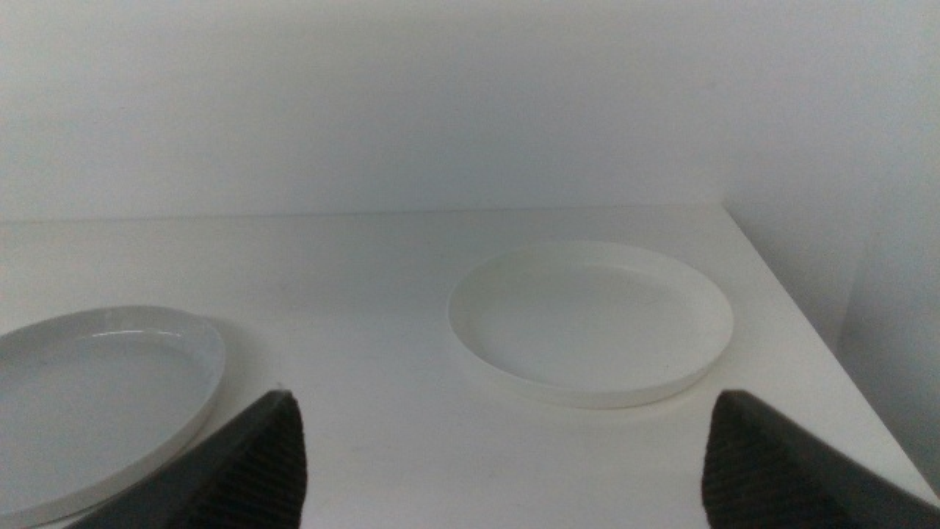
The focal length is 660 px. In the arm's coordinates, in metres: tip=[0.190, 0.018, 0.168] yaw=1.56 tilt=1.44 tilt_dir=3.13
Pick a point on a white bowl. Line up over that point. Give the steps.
White bowl: pixel (591, 321)
Going straight down, the gripper lands: below the picture
Error right in the picture ≈ 0.075 m
Error up in the picture ≈ 0.301 m
Picture right, in the arm's axes = (cos(yaw), sin(yaw)) = (cos(1.56), sin(1.56)) = (0.011, 1.000)
Picture up, in the arm's axes = (-sin(yaw), cos(yaw)) = (-1.000, 0.011)
Move = error right × picture right + error up × picture up = 0.075 × (0.011, 1.000) + 0.301 × (-1.000, 0.011) = (-0.300, 0.078) m
New position = tip + move = (0.190, 0.018) + (-0.300, 0.078) = (-0.110, 0.096) m
Distance to move = √((-0.300)² + 0.078²) = 0.310 m
Already lined up (within 0.02 m)? 0.310 ≥ 0.02, so no
